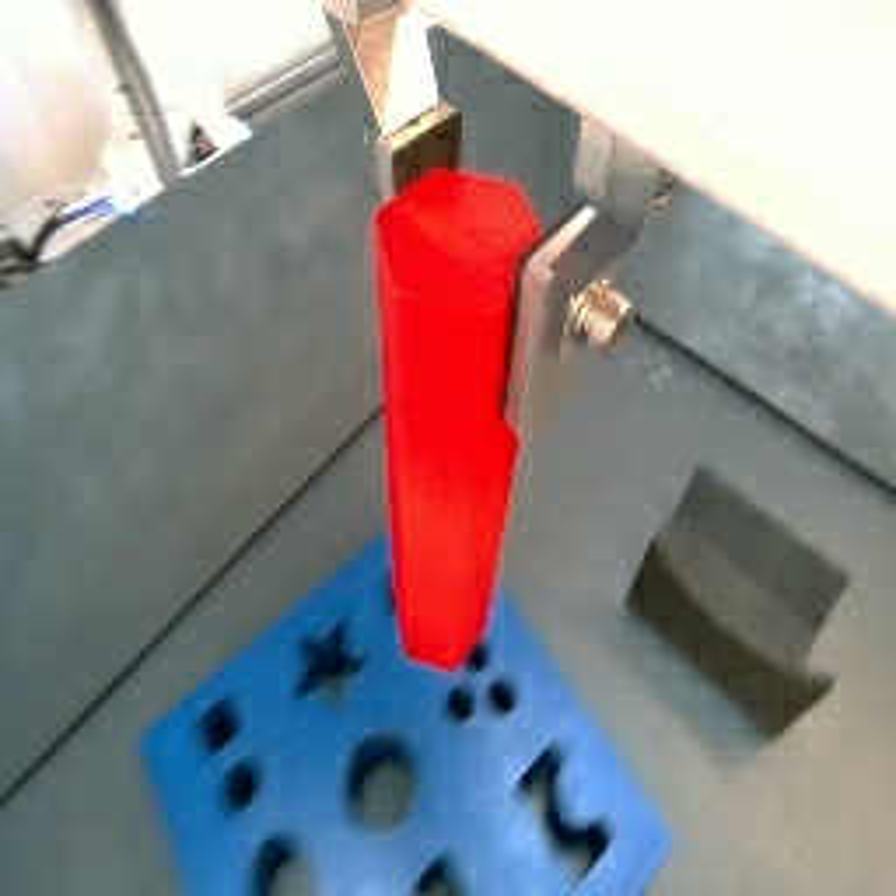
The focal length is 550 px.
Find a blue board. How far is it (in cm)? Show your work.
Pixel: (323, 757)
Endpoints: (162, 719), (589, 719)
Size in pixels = 589 - 162 = 427 px
Actual size ≈ 26.6 cm
Depth = focal length × actual size / size in pixels = 550 × 26.6 / 427 = 34.3 cm
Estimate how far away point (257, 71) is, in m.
0.908
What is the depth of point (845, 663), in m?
0.406
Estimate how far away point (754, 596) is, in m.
0.425
